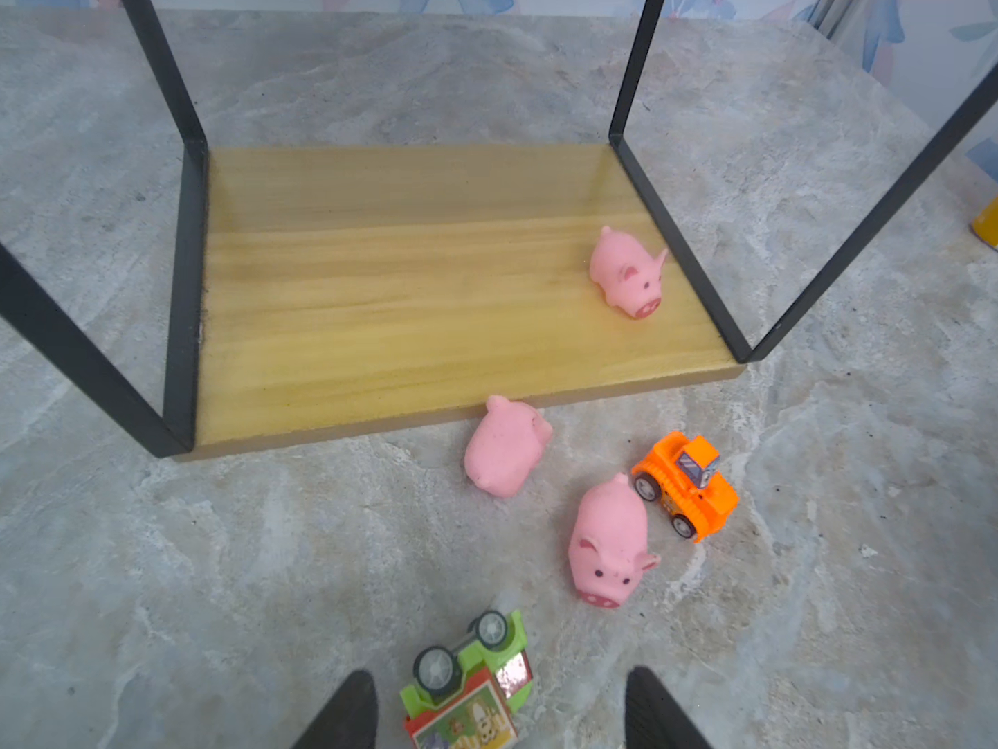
Prompt: State the distance between the gripper fingertips and the small red-green plastic car at (466, 694).
Response: 67mm

